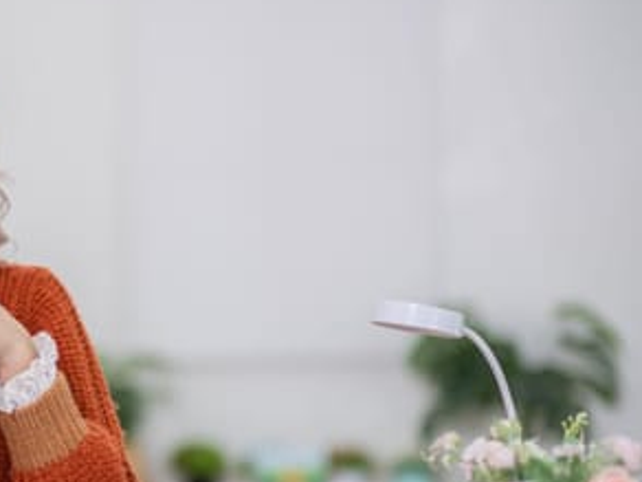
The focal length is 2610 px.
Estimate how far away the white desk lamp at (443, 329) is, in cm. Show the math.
Endpoints: (374, 311), (518, 414)
Physical size ~ 15.1 cm
Size in pixels = sqrt((518 - 374)**2 + (414 - 311)**2) = 177 px
Depth = focal length * physical size / size in pixels = 2610 * 15.1 / 177 = 222.7 cm
